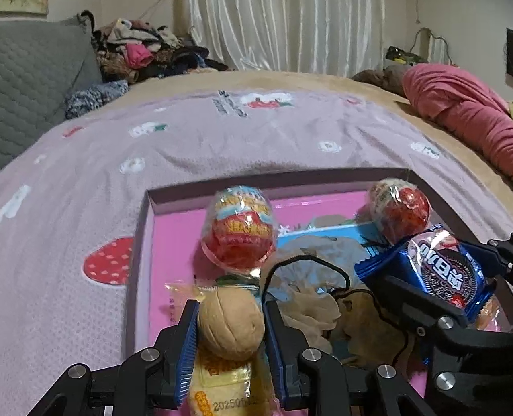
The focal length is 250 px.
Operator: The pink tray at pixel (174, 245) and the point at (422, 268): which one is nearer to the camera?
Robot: The point at (422, 268)
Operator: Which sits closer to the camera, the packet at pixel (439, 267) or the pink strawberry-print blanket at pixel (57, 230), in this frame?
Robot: The packet
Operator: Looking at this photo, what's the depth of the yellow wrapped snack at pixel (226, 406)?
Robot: 3.3 inches
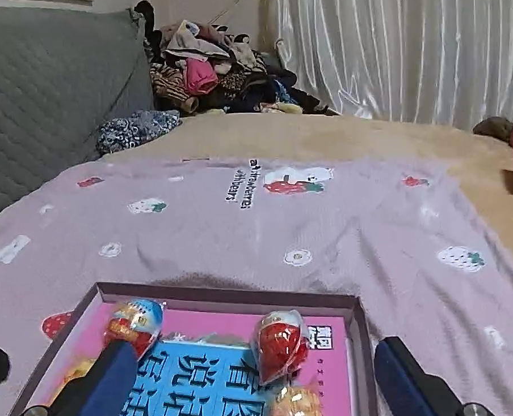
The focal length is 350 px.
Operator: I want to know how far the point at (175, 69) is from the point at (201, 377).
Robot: 68.0 inches
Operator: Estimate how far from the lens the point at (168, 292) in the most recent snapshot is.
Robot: 14.8 inches
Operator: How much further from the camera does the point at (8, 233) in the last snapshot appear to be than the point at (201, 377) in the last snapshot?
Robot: 10.2 inches
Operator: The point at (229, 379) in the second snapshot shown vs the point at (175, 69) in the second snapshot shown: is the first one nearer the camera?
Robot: Yes
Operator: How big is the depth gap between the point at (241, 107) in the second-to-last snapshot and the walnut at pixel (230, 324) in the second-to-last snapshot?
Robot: 16.7 inches
